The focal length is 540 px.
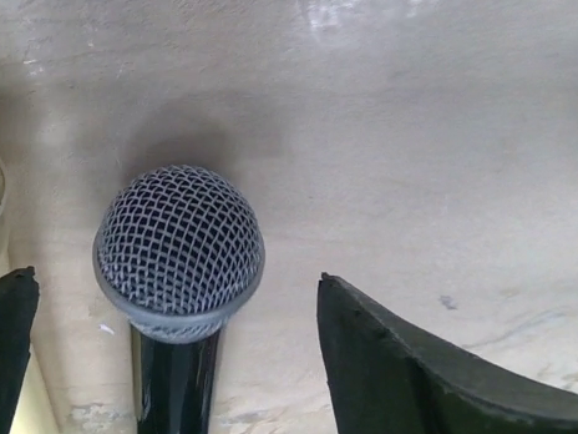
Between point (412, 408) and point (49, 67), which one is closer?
point (412, 408)

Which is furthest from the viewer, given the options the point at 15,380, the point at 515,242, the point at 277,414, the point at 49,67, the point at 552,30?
the point at 277,414

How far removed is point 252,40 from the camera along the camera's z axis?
14.8 centimetres

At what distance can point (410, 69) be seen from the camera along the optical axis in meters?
0.164

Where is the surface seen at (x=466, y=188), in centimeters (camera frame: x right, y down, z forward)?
(6.2, -1.0, 20.1)

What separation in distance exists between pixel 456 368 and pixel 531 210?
0.141m

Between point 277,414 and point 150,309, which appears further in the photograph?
point 277,414

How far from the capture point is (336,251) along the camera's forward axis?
0.212 metres

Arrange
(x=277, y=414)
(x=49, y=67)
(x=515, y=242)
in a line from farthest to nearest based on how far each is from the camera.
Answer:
(x=277, y=414) → (x=515, y=242) → (x=49, y=67)

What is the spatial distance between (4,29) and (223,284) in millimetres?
91

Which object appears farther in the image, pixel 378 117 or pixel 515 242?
pixel 515 242

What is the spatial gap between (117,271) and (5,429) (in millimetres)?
45

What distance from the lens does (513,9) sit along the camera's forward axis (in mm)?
157

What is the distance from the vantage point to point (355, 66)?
160 millimetres

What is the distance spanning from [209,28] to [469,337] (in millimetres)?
194

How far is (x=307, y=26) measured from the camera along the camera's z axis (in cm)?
14.9

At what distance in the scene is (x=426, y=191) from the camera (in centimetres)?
19.8

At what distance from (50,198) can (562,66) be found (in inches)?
6.57

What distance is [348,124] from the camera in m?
0.173

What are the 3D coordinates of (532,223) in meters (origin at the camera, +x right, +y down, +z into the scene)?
(0.091, 0.002, 0.219)

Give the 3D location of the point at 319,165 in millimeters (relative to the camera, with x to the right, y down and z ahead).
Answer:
(9, -17, 182)

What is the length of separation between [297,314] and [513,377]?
15.0 centimetres

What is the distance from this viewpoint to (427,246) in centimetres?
21.8
